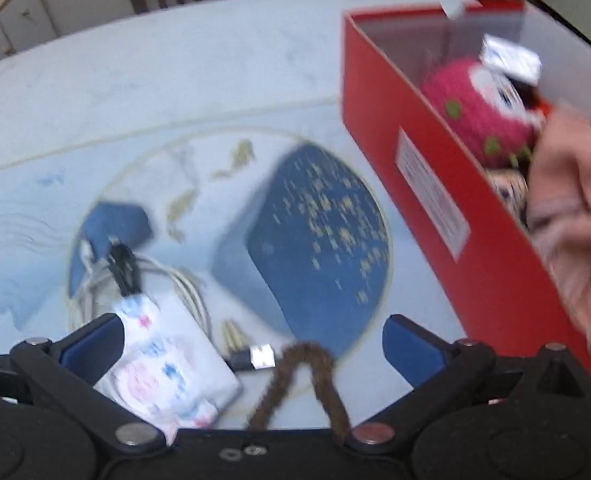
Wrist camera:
I need to know which of pixel (247, 108) and pixel (283, 204) is farther from the camera.
=> pixel (247, 108)
Distance of pixel (273, 254) relative to pixel (496, 453) in centimeters? Number only.
=> 23.2
Does the camera see pixel (432, 179) from a shorter distance than pixel (273, 254)?
=> yep
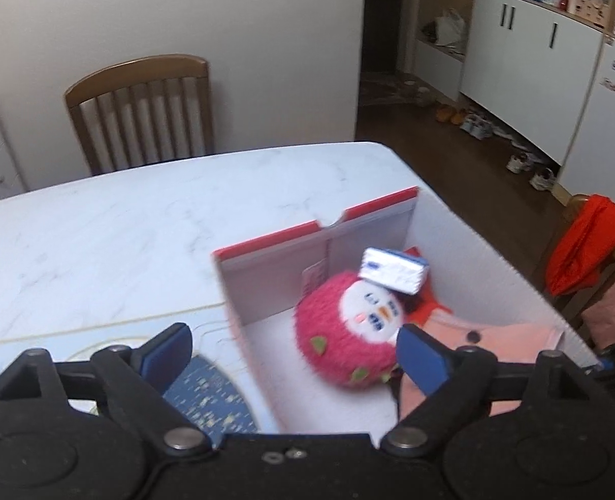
I need to know which of pixel (271, 386) and pixel (424, 243) is farther from the camera.
=> pixel (424, 243)
Distance of pixel (424, 243) relative to pixel (397, 164) in centimeters? Number only.
=> 24.7
Does the camera see pixel (505, 87) from a shorter distance than pixel (538, 32)?
=> nope
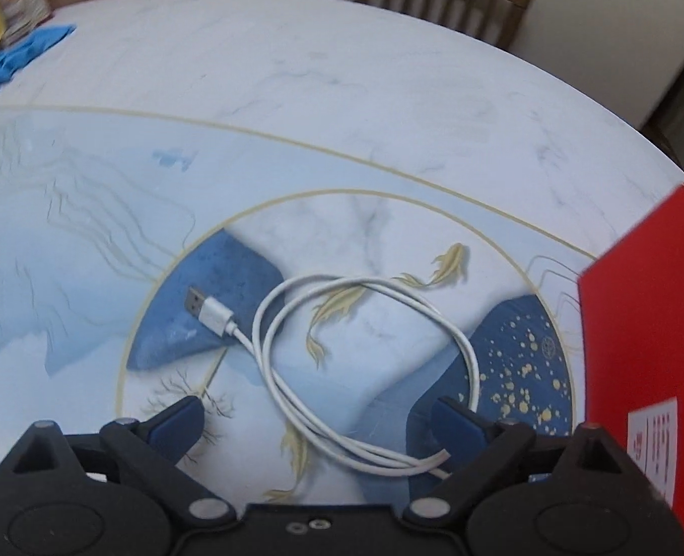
Distance of pixel (50, 387) relative to pixel (181, 246) in centimeters? Number only.
=> 10.9
